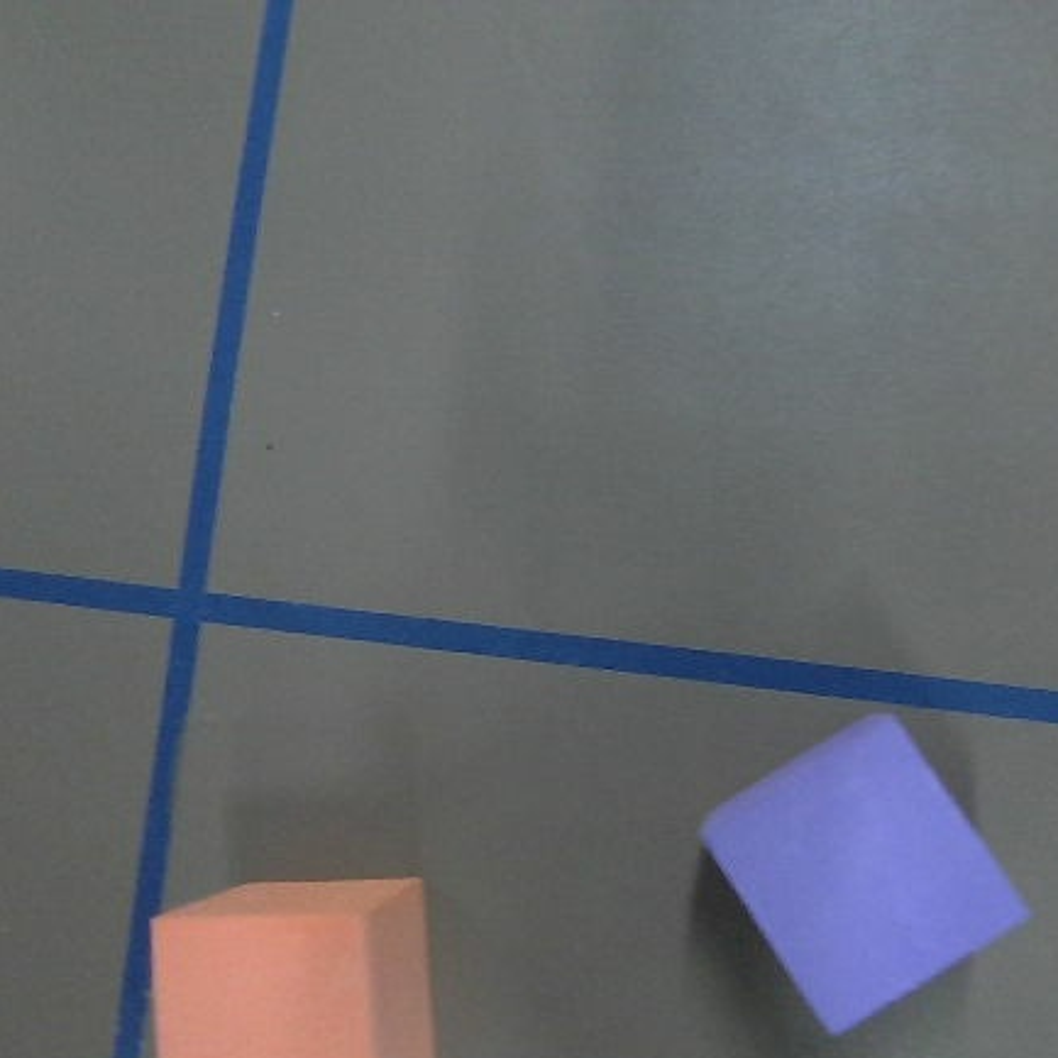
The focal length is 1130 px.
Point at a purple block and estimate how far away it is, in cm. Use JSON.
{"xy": [871, 885], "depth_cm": 28.4}
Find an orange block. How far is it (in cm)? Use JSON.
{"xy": [294, 1003], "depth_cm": 28.9}
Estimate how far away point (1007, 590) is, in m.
0.35
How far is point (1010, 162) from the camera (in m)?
0.36
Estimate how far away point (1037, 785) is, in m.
0.34
